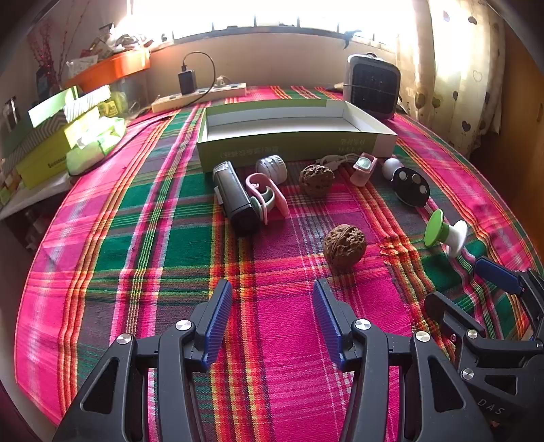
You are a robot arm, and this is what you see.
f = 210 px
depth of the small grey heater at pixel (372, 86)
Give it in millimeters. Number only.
301
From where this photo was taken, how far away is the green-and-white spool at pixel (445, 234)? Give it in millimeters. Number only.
125
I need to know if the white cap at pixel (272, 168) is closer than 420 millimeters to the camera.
Yes
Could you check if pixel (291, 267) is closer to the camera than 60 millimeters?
No
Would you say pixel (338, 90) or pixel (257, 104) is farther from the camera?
pixel (338, 90)
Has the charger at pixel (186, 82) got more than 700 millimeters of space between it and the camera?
No
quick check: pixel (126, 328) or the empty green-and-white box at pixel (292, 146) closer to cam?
pixel (126, 328)
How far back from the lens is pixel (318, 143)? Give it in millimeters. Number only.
205
